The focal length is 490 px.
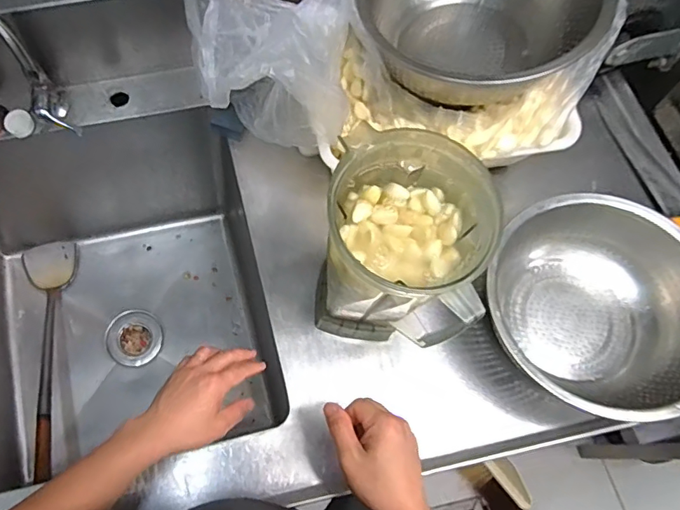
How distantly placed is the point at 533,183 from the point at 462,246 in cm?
39.3

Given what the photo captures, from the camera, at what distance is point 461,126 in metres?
0.63

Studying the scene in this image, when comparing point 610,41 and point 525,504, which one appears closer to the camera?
point 610,41

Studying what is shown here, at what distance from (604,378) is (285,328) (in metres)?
0.42

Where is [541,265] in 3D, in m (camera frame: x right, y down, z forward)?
(0.277, 0.019, 0.748)

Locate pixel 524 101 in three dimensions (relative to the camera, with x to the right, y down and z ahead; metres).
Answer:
(0.226, -0.191, 0.685)

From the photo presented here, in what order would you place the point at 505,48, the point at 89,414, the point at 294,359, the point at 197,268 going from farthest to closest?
the point at 197,268 > the point at 89,414 > the point at 505,48 > the point at 294,359

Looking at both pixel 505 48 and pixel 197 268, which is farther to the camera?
pixel 197 268

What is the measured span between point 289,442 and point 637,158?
683 millimetres

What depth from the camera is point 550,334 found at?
71.7 cm

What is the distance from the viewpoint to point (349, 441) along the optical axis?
18.40 inches

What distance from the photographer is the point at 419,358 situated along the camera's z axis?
673 mm

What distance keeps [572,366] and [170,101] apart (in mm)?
710

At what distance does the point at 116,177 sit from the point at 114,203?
0.09 m

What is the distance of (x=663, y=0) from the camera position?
0.88 metres

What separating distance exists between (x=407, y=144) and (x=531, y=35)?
331mm

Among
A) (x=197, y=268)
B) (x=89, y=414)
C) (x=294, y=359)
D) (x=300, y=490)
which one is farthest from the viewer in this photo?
(x=197, y=268)

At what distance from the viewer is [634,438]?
4.505 ft

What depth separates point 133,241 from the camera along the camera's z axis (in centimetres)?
103.8

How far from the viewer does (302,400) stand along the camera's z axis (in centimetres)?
61.6

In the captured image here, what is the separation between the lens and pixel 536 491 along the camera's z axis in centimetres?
150.1

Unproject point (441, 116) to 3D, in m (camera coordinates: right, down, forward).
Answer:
(0.120, -0.172, 0.663)

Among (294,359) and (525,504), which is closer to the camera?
(294,359)
